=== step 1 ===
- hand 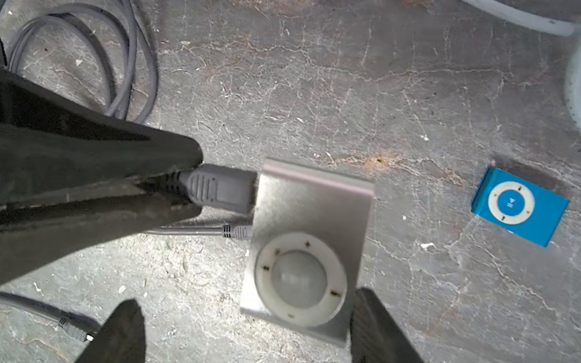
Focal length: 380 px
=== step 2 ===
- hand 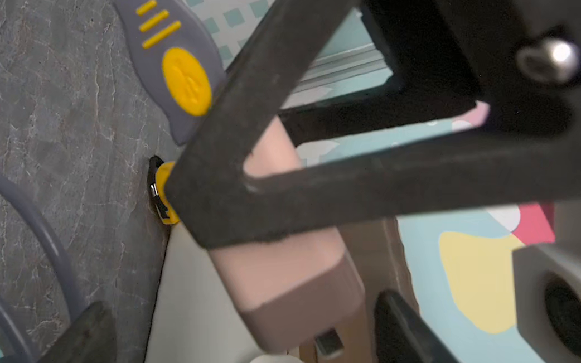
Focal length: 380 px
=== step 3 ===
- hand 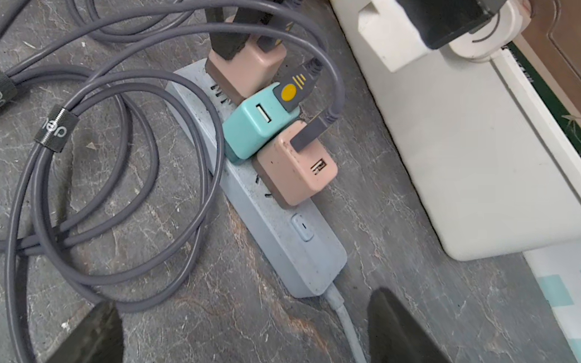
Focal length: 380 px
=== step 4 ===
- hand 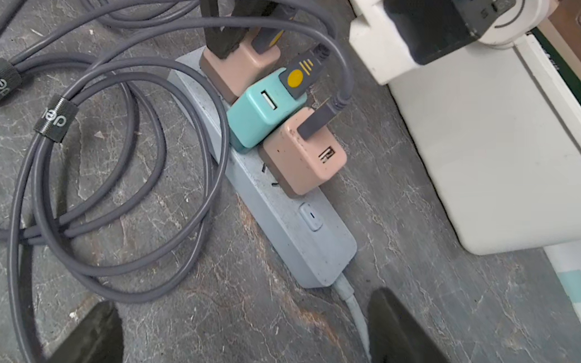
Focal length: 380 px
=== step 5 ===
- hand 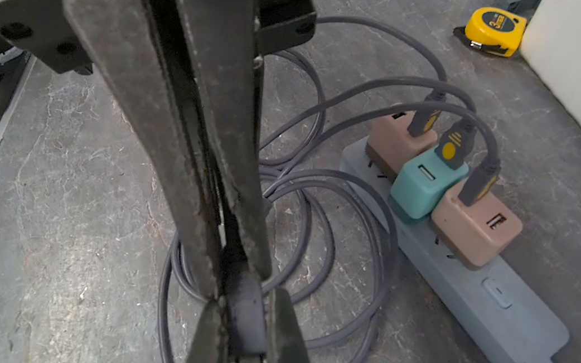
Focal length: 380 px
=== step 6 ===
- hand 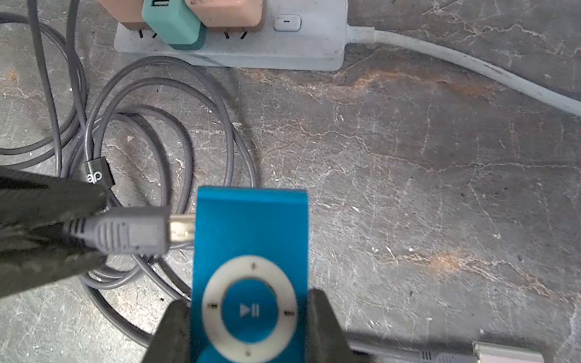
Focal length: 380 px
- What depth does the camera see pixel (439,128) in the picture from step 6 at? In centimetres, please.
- The camera is 24.8 cm from pixel (439,128) in the picture from step 6.
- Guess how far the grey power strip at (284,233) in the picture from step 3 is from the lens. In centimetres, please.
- Approximately 26.2 cm.
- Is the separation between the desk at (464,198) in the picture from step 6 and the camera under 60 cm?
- yes
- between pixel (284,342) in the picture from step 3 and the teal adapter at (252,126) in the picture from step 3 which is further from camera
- Pixel (284,342) in the picture from step 3, I'd say.
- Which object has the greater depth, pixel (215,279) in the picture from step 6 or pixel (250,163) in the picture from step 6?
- It would be pixel (250,163) in the picture from step 6.
